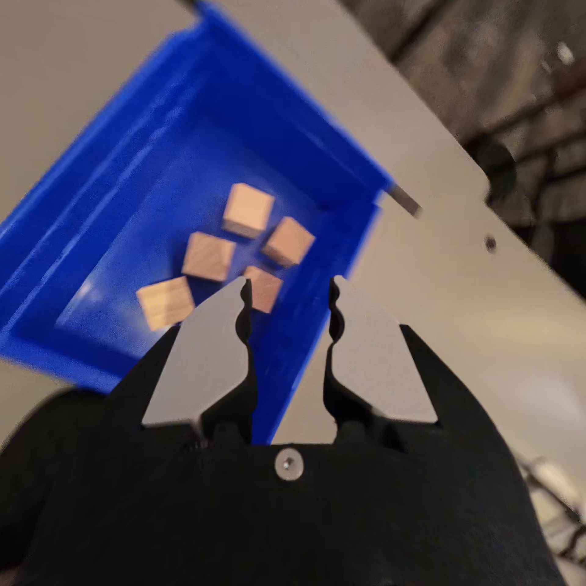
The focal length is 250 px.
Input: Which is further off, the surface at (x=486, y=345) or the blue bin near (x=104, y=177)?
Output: the surface at (x=486, y=345)
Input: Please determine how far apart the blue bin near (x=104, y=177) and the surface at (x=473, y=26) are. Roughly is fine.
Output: 249 centimetres
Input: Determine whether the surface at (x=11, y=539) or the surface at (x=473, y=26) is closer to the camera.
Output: the surface at (x=11, y=539)
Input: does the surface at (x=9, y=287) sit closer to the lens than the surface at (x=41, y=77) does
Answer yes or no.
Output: yes
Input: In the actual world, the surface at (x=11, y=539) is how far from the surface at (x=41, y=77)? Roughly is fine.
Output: 40 centimetres
